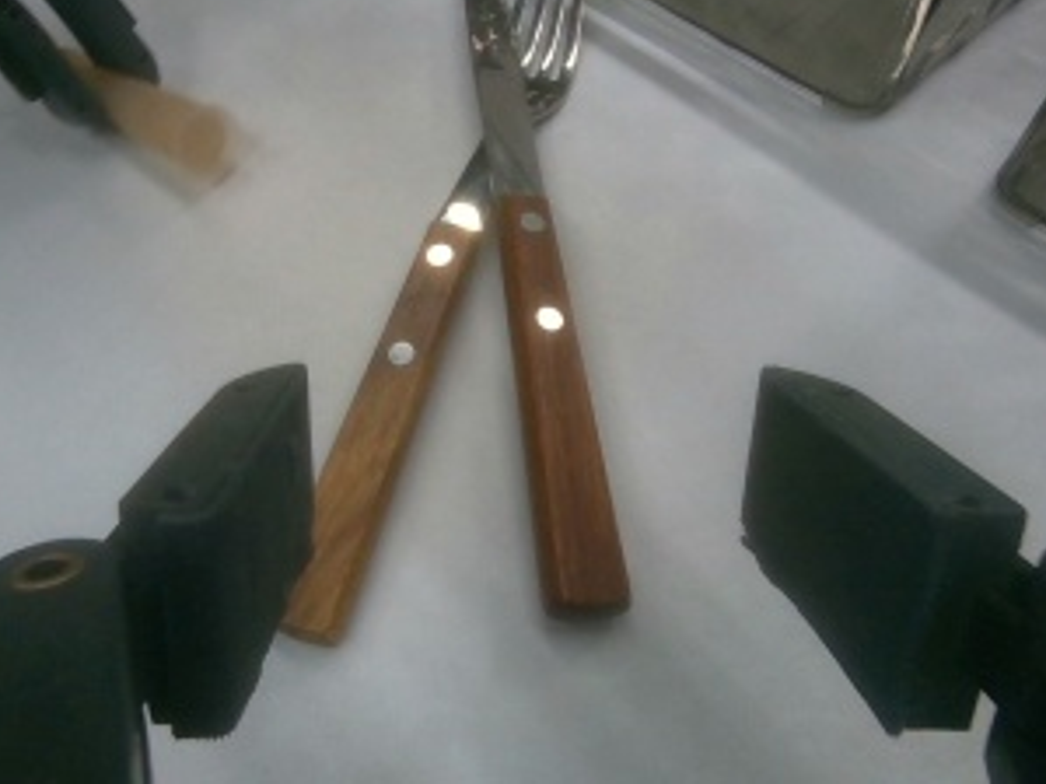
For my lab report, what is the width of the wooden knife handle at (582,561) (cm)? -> 1.4 cm
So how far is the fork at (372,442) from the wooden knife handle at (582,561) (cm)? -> 4.9 cm
